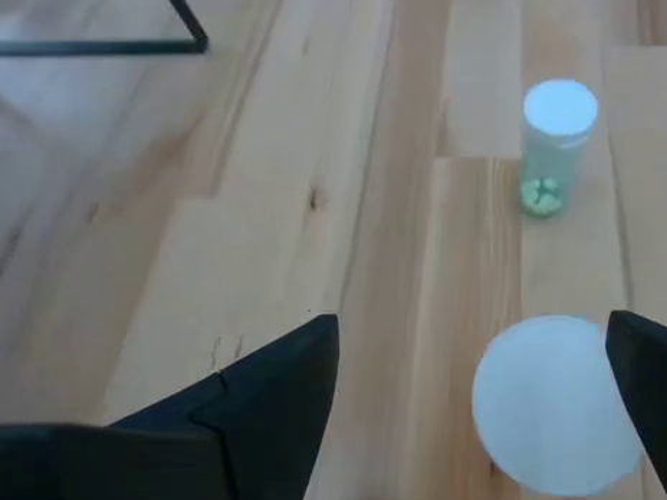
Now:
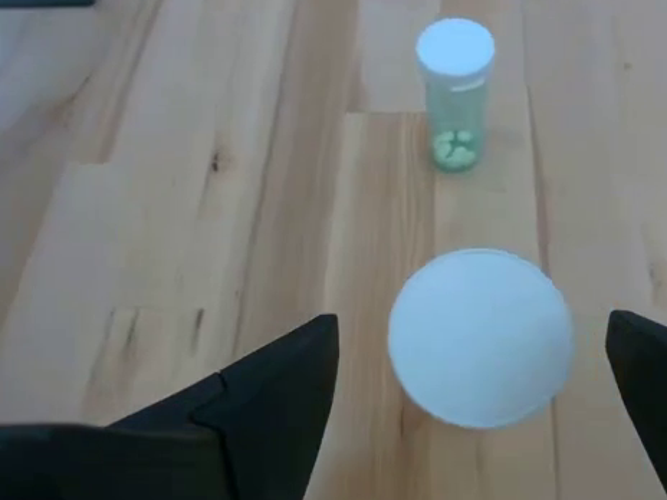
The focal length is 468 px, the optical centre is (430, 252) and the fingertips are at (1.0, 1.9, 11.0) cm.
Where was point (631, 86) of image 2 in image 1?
out of view
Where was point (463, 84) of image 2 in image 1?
[567, 142]
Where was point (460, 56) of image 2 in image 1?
[566, 117]
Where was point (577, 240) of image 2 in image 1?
[662, 290]
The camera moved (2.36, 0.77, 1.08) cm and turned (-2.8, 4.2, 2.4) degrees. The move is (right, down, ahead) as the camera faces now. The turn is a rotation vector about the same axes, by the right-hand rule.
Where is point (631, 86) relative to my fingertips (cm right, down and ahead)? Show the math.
Match in image 1: out of view, so can't triangulate
Depth ≈ 22.6 cm
Right of the camera = (x - centre x) × depth / focal length = (631 - 430) × 22.6 / 468 = 9.7 cm
Down from the camera = (y - centre y) × depth / focal length = (86 - 252) × 22.6 / 468 = -8.0 cm
Offset = (right, down, depth) - fingertips = (9.7, -8.0, 22.6) - (1.0, 1.9, 11.0) = (8.7, -9.9, 11.6) cm
Would closing now pinch that exact spot? no
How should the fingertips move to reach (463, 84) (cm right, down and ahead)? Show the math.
Match in image 1: (567, 142)
Lens distortion: small
With the camera's turn undone = (567, 142) rotated by (2.8, -4.2, -2.4) degrees = (527, 115)
Shift in x = 527 - 463 = 64 px
Pixels from centre = 527 - 430 = 97 px
Depth = (focal length × move right - pixels from centre × move ahead) / shift = (468 × 2.36 - 97 × 1.08) / 64 = (1104.48 - 104.76) / 64 = 999.72 / 64 = 15.6 cm
Right of the camera = (x - centre x) × depth / focal length = (463 - 430) × 15.6 / 468 = 1.1 cm
Down from the camera = (y - centre y) × depth / focal length = (84 - 252) × 15.6 / 468 = -5.6 cm
Offset = (right, down, depth) - fingertips = (1.1, -5.6, 15.6) - (1.0, 1.9, 11.0) = (0.1, -7.5, 4.6) cm
Would closing now pinch that exact spot? no
